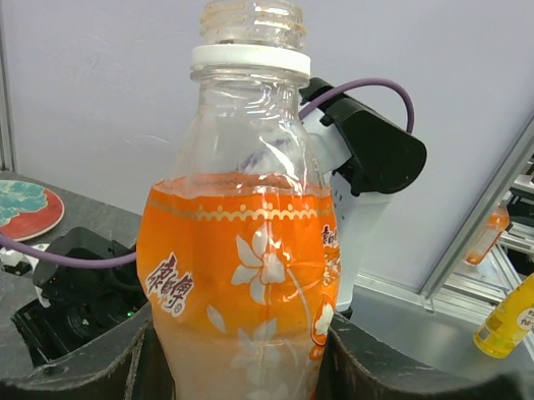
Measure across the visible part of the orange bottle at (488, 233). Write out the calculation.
Real size ≈ 16.3 cm
Edge pixels: (468, 263), (506, 209)
Size in pixels = √((506 - 468)² + (263 - 209)²) = 66 px
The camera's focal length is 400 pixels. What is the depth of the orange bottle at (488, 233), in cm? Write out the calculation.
Depth = focal length × real size / size in pixels = 400 × 16.3 / 66 = 98.8 cm
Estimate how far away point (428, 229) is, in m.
0.810
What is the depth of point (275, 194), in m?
0.088
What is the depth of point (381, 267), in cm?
87.9
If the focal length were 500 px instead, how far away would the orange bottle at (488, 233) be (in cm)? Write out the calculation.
Depth = focal length × real size / size in pixels = 500 × 16.3 / 66 = 123.5 cm
